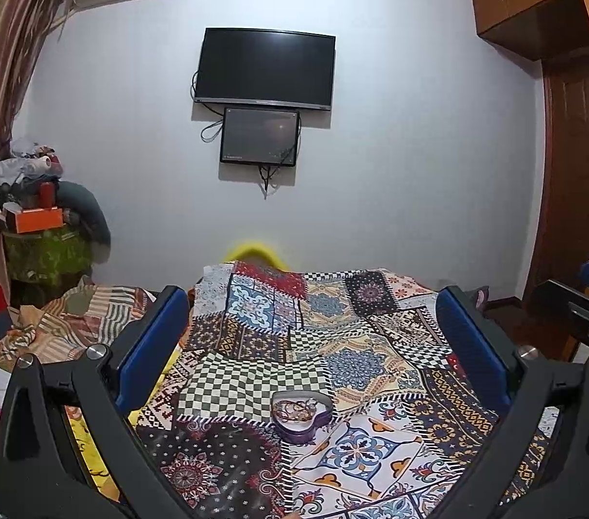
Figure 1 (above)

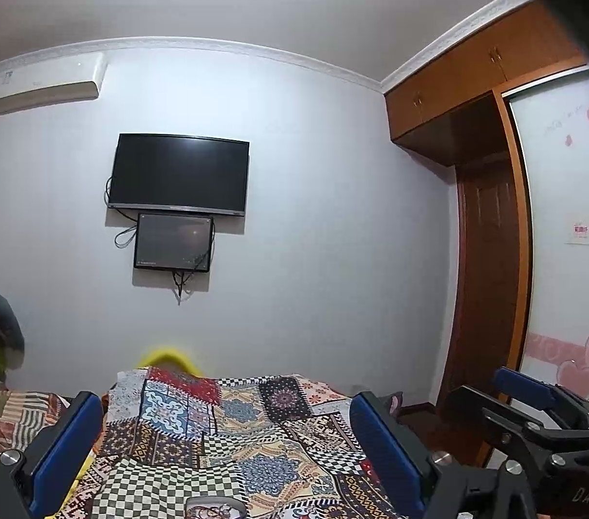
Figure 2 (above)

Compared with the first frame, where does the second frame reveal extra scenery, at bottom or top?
top
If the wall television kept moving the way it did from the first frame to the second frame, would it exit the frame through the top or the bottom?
the bottom
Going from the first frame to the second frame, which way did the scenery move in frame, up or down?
down
